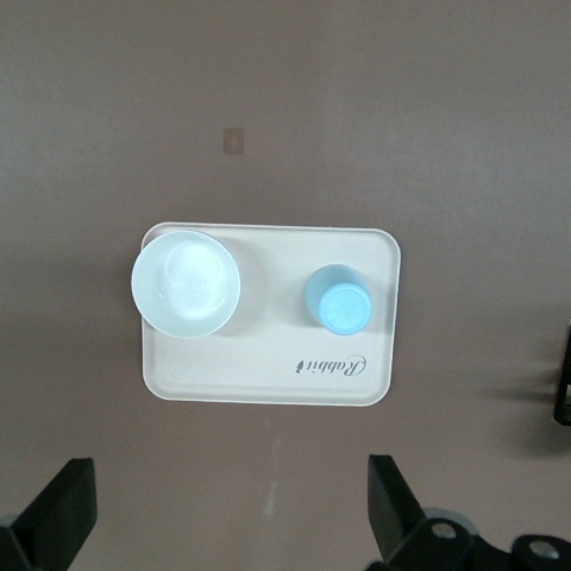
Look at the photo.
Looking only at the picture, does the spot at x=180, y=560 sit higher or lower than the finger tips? lower
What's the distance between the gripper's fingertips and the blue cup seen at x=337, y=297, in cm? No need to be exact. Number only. 32
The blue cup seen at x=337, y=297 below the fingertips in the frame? no
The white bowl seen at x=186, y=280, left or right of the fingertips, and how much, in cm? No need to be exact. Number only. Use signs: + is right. -8
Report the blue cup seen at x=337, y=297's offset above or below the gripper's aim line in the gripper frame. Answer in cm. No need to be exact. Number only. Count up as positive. 3
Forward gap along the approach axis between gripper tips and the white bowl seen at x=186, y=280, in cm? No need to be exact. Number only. 38
